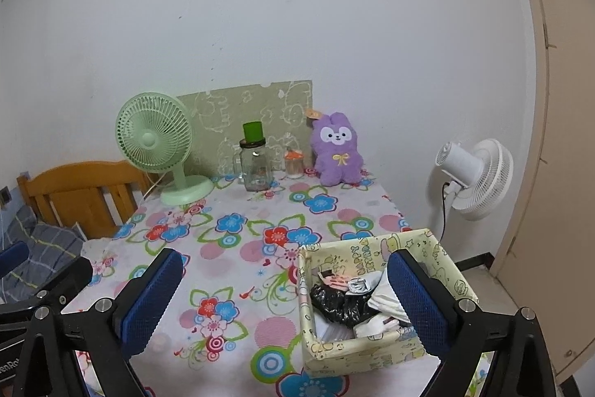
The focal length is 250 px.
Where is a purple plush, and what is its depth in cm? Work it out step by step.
Position in the image: (338, 152)
Edges: (314, 152), (357, 146)
Span in the image = √((357 − 314)² + (152 − 146)²) = 43 px
Physical span ≈ 12.4 cm
Distance = focal length × physical span / span in the image = 250 × 12.4 / 43 = 72.1 cm
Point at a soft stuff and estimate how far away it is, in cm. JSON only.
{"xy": [344, 303], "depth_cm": 27.4}
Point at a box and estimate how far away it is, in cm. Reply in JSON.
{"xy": [373, 348], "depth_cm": 18.7}
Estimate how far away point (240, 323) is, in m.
0.320
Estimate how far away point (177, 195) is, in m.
0.685
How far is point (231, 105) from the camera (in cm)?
74.7
